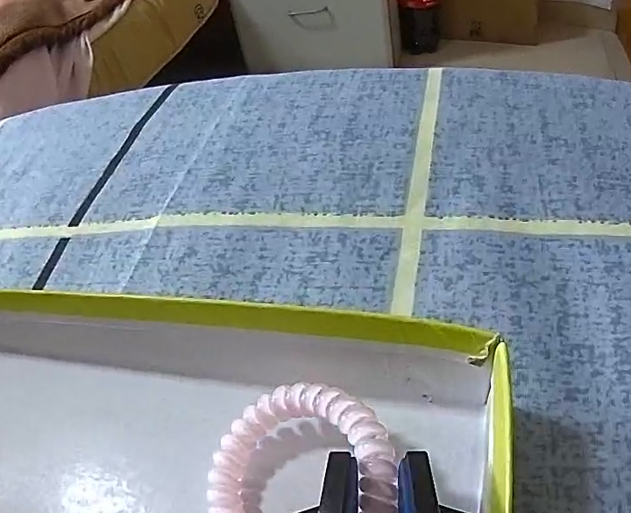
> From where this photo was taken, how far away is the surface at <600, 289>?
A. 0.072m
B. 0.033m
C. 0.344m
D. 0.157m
D
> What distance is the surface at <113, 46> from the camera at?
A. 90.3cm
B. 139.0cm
A
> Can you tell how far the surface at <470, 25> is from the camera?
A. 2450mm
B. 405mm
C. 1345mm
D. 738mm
C
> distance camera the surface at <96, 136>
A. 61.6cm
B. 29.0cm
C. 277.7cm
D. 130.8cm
B
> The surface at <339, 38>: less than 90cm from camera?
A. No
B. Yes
A
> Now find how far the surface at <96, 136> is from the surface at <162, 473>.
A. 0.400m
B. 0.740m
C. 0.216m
C
